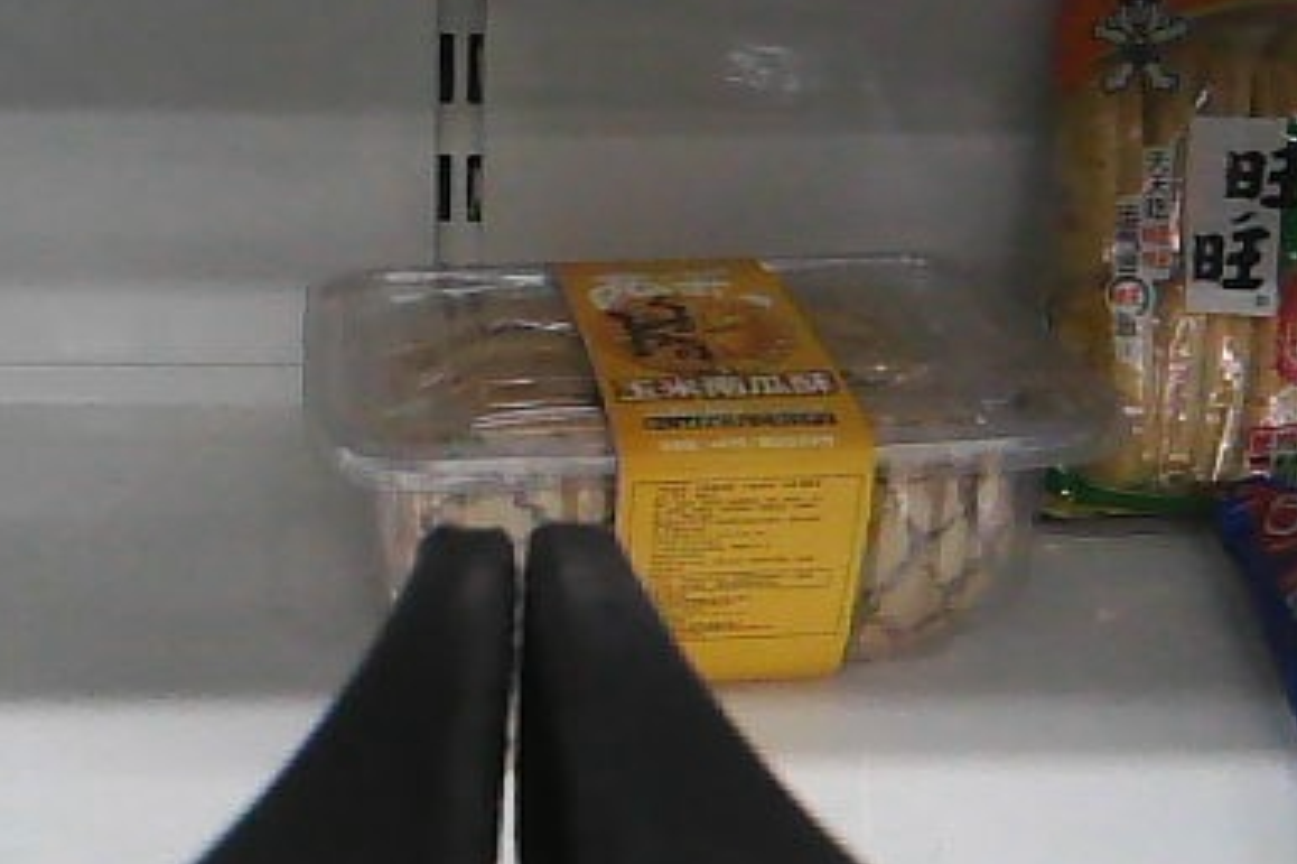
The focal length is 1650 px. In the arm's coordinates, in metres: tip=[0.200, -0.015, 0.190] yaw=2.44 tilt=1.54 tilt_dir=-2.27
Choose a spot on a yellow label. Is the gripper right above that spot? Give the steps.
Yellow label: at (744, 445)
Spot straight below the gripper: below the picture
Offset right in the picture ≈ 0.068 m
Offset up in the picture ≈ 0.301 m
Picture right, in the arm's axes = (cos(yaw), sin(yaw)) = (cos(2.44), sin(2.44)) = (-0.764, 0.645)
Picture up, in the arm's axes = (-sin(yaw), cos(yaw)) = (-0.645, -0.764)
Move = offset right × picture right + offset up × picture up = 0.068 × (-0.764, 0.645) + 0.301 × (-0.645, -0.764) = (-0.246, -0.186) m
Goal = tip + move = (0.200, -0.015) + (-0.246, -0.186) = (-0.046, -0.201) m
Distance to move = √((-0.246)² + (-0.186)²) = 0.308 m
Lined up (within 0.02 m)? 0.308 ≥ 0.02, so no
